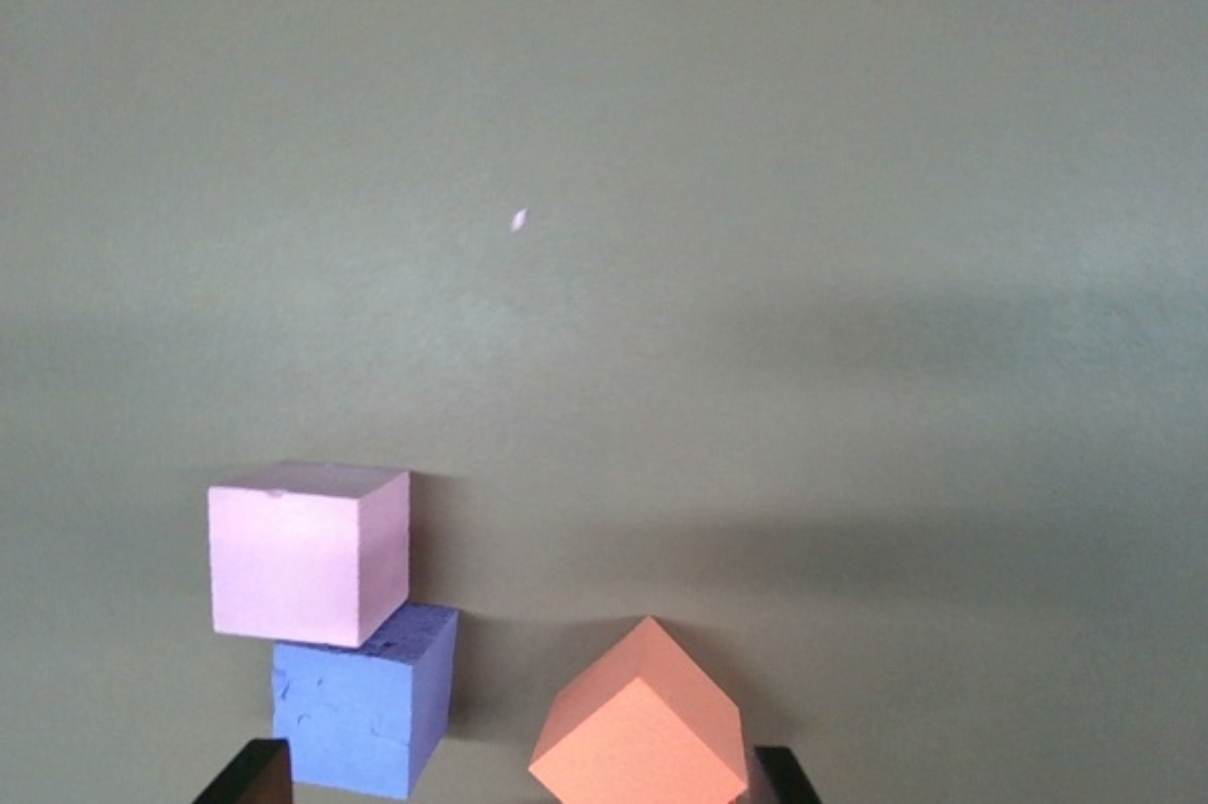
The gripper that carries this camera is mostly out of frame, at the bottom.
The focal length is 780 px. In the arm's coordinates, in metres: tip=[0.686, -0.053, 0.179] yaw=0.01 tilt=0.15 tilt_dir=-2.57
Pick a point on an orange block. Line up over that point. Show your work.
Orange block: at (638, 752)
Going straight down, the gripper lands at: (603, 560)
Offset right in the picture ~ 0.018 m
Offset up in the picture ~ -0.058 m
Picture right, in the arm's axes = (cos(yaw), sin(yaw)) = (cos(0.01), sin(0.01)) = (1.000, 0.010)
Picture up, in the arm's axes = (-sin(yaw), cos(yaw)) = (-0.010, 1.000)
Move = offset right * picture right + offset up * picture up = 0.018 * (1.000, 0.010) + (-0.058) * (-0.010, 1.000) = (0.019, -0.058) m
Goal = tip + move = (0.686, -0.053) + (0.019, -0.058) = (0.705, -0.111) m
Distance to move = sqrt(0.019**2 + (-0.058)**2) = 0.061 m
Already lined up (within 0.02 m)? 0.061 >= 0.02, so no
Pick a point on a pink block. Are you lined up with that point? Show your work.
Pink block: at (308, 537)
Going straight down, the gripper lands at: (603, 560)
Offset right in the picture ~ -0.108 m
Offset up in the picture ~ 0.022 m
Picture right, in the arm's axes = (cos(yaw), sin(yaw)) = (cos(0.01), sin(0.01)) = (1.000, 0.010)
Picture up, in the arm's axes = (-sin(yaw), cos(yaw)) = (-0.010, 1.000)
Move = offset right * picture right + offset up * picture up = -0.108 * (1.000, 0.010) + 0.022 * (-0.010, 1.000) = (-0.108, 0.021) m
Goal = tip + move = (0.686, -0.053) + (-0.108, 0.021) = (0.578, -0.032) m
Distance to move = sqrt((-0.108)**2 + 0.021**2) = 0.110 m
Lined up (within 0.02 m)? 0.110 >= 0.02, so no
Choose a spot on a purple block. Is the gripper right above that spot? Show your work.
Purple block: at (360, 714)
Going straight down, the gripper lands at: (603, 560)
Offset right in the picture ~ -0.093 m
Offset up in the picture ~ -0.050 m
Picture right, in the arm's axes = (cos(yaw), sin(yaw)) = (cos(0.01), sin(0.01)) = (1.000, 0.010)
Picture up, in the arm's axes = (-sin(yaw), cos(yaw)) = (-0.010, 1.000)
Move = offset right * picture right + offset up * picture up = -0.093 * (1.000, 0.010) + (-0.050) * (-0.010, 1.000) = (-0.092, -0.051) m
Goal = tip + move = (0.686, -0.053) + (-0.092, -0.051) = (0.594, -0.104) m
Distance to move = sqrt((-0.092)**2 + (-0.051)**2) = 0.105 m
Lined up (within 0.02 m)? 0.105 >= 0.02, so no
